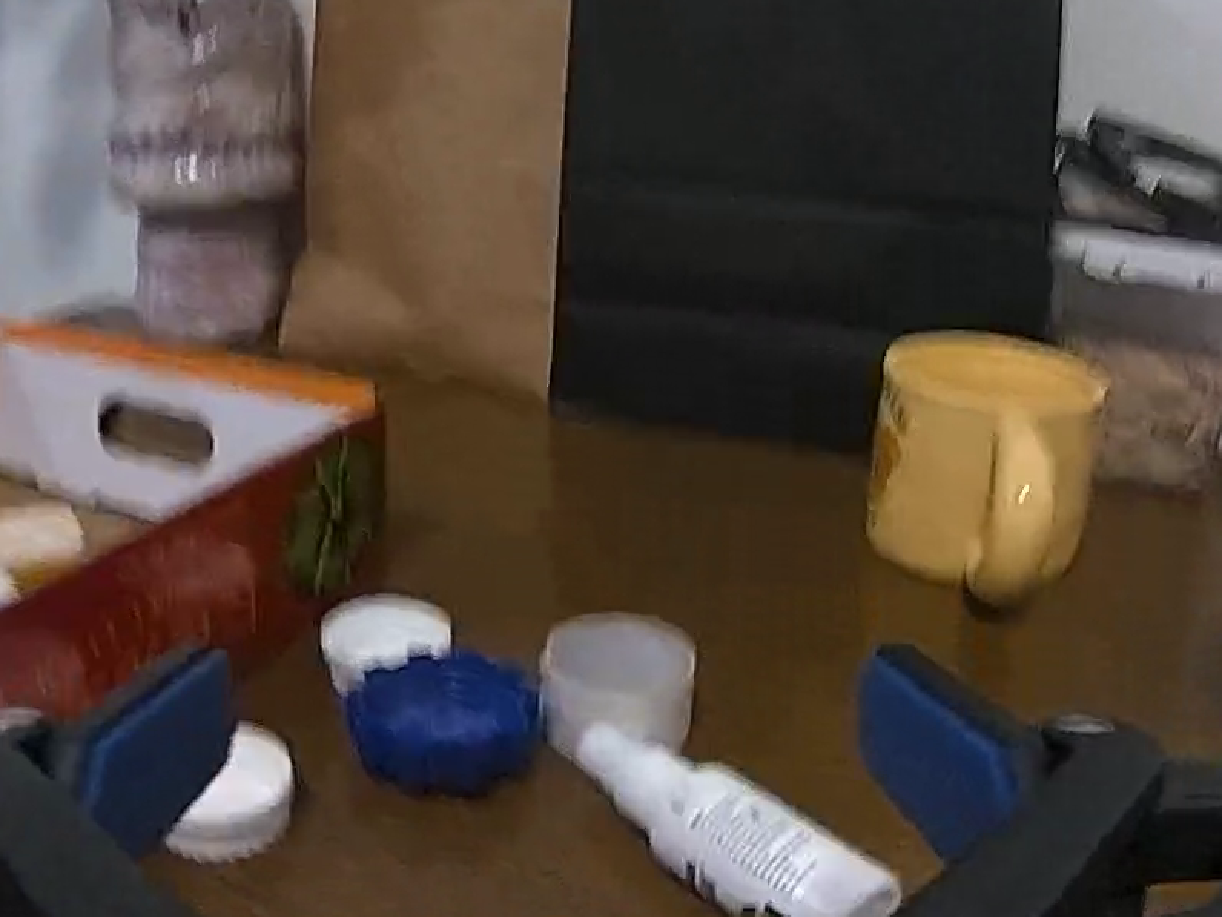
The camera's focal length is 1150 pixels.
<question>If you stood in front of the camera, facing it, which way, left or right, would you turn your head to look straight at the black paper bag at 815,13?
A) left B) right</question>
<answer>A) left</answer>
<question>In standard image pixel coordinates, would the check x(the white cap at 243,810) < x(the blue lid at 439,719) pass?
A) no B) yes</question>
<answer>B) yes</answer>
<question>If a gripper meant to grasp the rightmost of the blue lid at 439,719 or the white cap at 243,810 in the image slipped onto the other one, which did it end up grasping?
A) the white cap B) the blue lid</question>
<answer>A) the white cap</answer>
